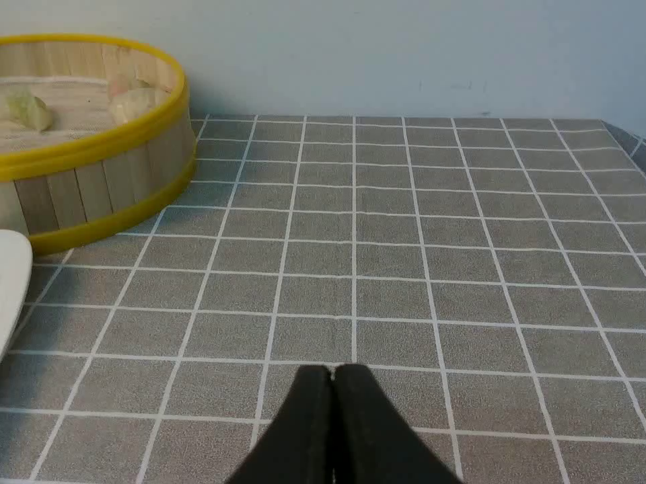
### I want to know how far pixel x=629, y=374 is from the camera. (Unit: cm) Reply in plain English.
About 32.7 cm from the camera.

### Find the basket and give the pixel.
x=70, y=188

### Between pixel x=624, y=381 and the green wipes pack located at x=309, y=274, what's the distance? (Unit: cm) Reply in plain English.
There isn't a green wipes pack in this view.

